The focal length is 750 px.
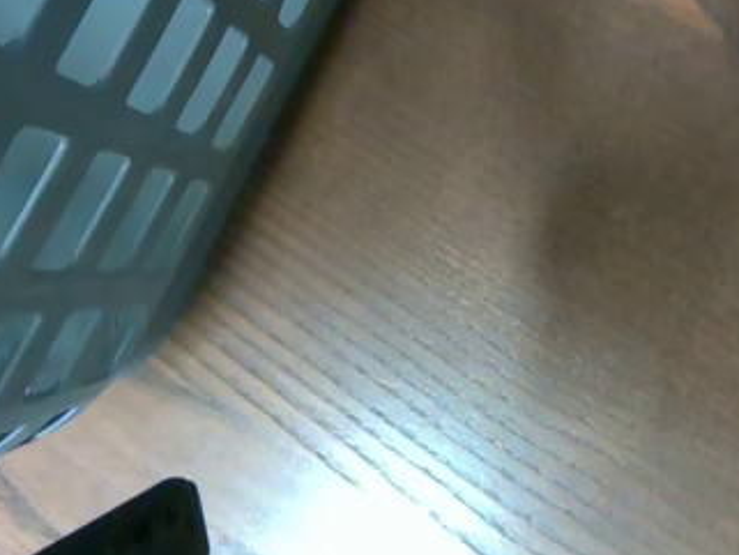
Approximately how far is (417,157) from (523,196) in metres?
0.037

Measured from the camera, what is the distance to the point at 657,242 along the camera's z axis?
8.76 inches

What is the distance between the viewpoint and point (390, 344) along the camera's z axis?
243 millimetres

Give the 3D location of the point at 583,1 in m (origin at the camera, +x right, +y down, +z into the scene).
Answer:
(0.069, -0.090, 0.232)

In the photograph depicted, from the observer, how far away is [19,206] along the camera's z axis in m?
0.144

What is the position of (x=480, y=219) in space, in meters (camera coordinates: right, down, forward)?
(0.036, -0.018, 0.237)

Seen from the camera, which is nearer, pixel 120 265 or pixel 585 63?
pixel 120 265

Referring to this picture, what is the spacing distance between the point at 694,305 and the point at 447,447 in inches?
3.51

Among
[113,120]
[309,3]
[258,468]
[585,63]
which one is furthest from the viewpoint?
[258,468]

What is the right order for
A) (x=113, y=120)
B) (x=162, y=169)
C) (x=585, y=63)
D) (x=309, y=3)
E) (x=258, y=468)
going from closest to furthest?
(x=113, y=120)
(x=162, y=169)
(x=309, y=3)
(x=585, y=63)
(x=258, y=468)

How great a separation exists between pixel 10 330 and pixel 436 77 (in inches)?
5.71

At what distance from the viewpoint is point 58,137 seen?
0.461 feet

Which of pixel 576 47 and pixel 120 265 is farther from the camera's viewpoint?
pixel 576 47

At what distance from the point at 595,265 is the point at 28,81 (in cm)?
16.1

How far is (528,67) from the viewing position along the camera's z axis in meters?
0.236

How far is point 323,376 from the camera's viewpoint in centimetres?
24.8

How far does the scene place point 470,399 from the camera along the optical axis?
0.772 ft

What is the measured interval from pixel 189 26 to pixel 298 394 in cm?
12.7

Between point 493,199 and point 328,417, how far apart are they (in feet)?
0.288

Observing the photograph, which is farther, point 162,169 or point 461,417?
point 461,417

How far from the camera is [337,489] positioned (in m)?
0.245

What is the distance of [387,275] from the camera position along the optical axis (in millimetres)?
244

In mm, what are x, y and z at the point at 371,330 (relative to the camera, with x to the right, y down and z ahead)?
(2, 17, 245)
